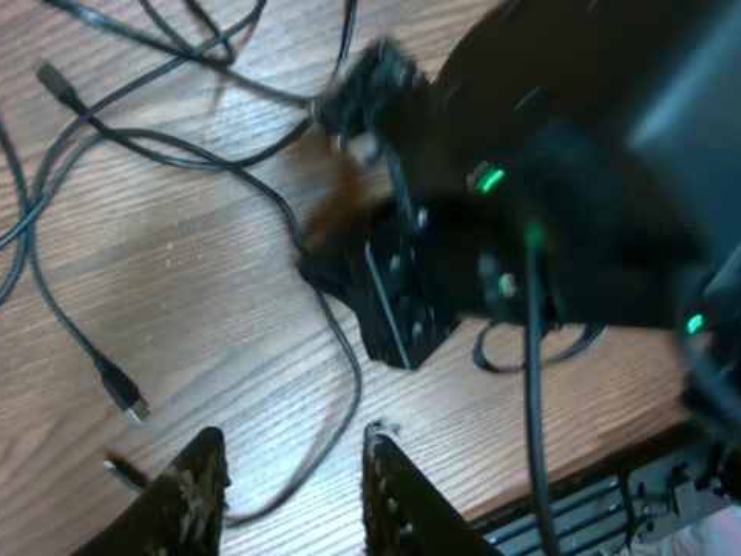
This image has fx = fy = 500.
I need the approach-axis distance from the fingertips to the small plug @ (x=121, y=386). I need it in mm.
193 mm
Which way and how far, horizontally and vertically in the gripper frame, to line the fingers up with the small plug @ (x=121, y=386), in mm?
left by 119 mm / down by 136 mm
